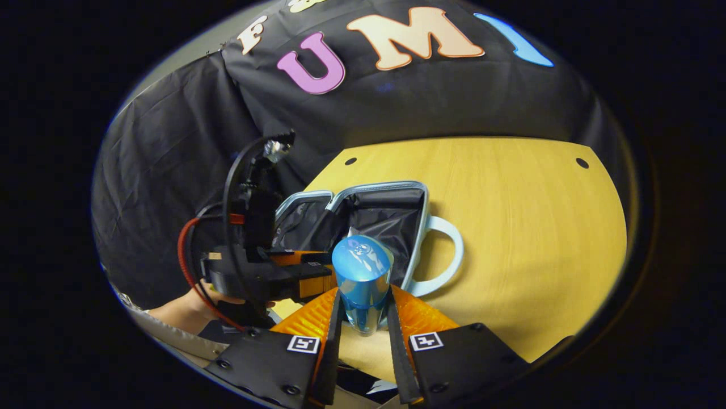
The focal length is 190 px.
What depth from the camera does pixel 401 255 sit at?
341 mm

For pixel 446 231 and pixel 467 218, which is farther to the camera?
pixel 467 218

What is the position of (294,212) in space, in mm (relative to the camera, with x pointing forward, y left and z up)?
(570, 226, -10)

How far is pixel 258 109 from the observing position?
30.01 inches

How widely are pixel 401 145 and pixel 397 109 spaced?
0.166 metres

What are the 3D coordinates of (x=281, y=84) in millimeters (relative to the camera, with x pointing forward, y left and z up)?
(597, 383, 660)

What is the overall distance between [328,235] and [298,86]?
2.407ft

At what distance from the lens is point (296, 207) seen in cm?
58.4

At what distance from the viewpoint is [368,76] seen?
18.89 inches

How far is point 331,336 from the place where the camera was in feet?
0.248

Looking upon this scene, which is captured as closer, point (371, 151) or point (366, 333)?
point (366, 333)

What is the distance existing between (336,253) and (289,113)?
36.46 inches

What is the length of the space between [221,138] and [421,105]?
3.159 feet

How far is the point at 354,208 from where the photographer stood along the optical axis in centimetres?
48.5

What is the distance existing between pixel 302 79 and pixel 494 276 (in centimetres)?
95.6

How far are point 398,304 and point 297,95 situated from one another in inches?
35.38

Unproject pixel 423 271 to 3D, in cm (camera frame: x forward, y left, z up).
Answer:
(30.5, -11.1, -12.8)

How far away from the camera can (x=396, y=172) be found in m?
0.565

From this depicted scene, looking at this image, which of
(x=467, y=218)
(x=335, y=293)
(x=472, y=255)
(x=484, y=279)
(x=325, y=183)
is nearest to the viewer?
(x=335, y=293)

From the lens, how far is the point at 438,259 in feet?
1.006

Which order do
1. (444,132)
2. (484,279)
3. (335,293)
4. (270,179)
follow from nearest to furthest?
1. (335,293)
2. (484,279)
3. (444,132)
4. (270,179)

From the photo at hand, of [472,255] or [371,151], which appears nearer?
[472,255]

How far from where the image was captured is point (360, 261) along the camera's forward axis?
0.292 ft
